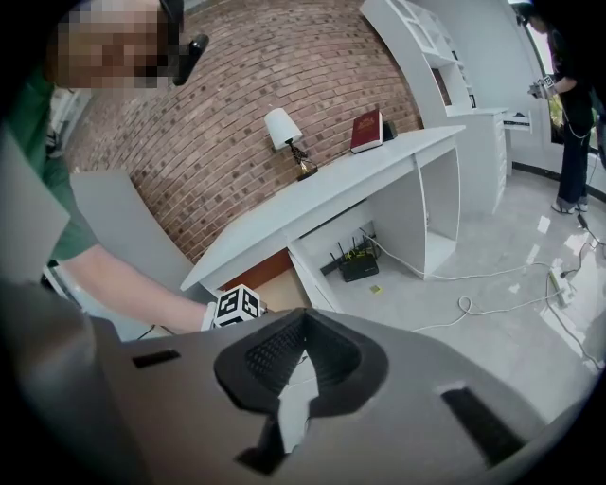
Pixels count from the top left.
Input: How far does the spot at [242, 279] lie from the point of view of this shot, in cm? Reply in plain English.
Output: From where the picture was taken, the spot at [242, 279] is about 50.9 centimeters away.
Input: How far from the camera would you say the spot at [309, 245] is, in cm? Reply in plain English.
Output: The range from the camera to the spot at [309, 245] is 93.7 centimeters.
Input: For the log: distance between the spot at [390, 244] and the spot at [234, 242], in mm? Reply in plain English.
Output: Measured in 3D, the distance from the spot at [390, 244] to the spot at [234, 242] is 903 millimeters.
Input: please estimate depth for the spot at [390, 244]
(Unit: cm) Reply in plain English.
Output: The range from the camera to the spot at [390, 244] is 86.8 centimeters.
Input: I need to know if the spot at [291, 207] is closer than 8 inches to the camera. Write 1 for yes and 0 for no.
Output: 0
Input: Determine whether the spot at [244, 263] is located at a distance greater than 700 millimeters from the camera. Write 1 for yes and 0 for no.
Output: 0
